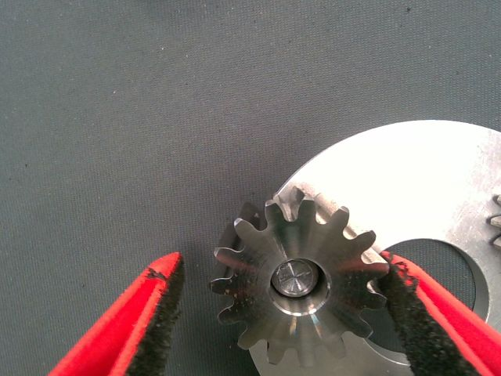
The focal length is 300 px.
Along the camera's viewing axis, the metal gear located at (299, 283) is 8 centimetres out.
